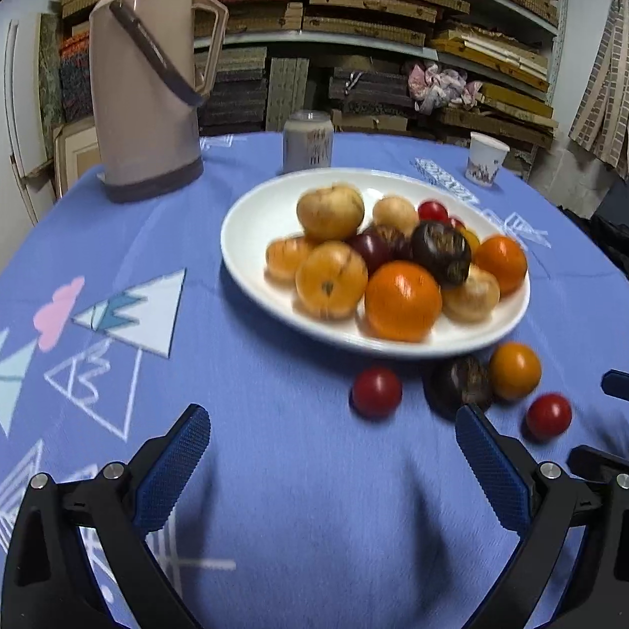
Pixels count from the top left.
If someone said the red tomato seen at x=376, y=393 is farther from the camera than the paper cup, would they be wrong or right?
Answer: Wrong.
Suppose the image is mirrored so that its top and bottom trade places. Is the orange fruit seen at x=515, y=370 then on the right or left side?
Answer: Right.
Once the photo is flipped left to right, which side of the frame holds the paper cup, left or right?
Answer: Left.
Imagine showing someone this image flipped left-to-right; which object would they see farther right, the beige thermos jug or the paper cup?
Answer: The beige thermos jug.
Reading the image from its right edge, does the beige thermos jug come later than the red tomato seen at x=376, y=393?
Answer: Yes.
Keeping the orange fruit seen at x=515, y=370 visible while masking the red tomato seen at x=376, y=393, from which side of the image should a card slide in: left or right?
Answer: Left.
